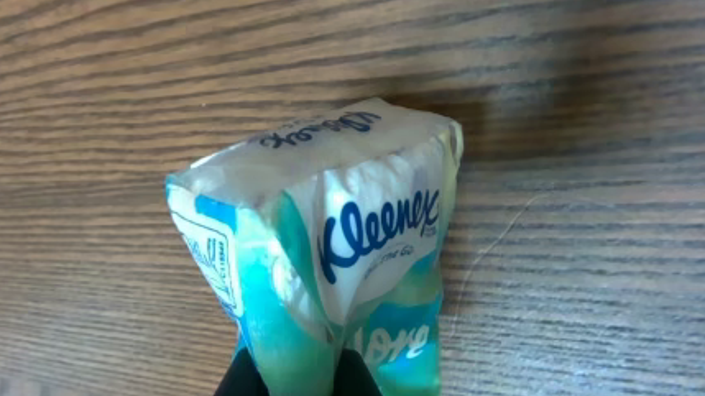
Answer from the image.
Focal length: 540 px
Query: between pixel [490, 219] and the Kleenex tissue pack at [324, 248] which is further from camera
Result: pixel [490, 219]
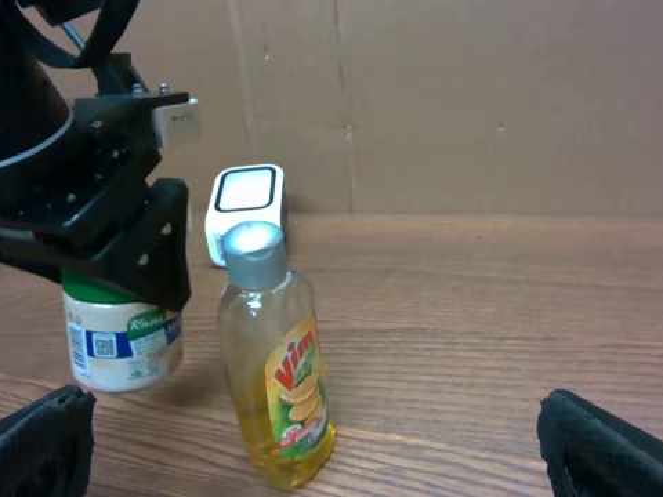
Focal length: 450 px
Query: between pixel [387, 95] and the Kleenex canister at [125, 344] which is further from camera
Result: pixel [387, 95]
